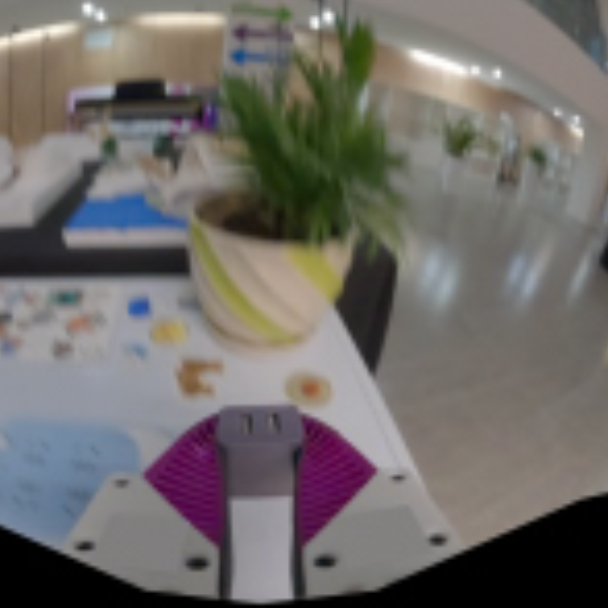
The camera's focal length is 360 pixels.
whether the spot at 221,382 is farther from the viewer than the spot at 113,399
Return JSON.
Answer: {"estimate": true}
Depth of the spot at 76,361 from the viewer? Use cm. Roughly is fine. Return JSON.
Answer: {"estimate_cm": 35}
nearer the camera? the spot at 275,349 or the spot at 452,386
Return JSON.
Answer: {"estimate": "spot at 275,349"}
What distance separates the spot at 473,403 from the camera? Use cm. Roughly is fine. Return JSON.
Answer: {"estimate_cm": 156}
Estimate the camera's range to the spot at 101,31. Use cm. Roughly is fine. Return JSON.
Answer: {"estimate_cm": 338}
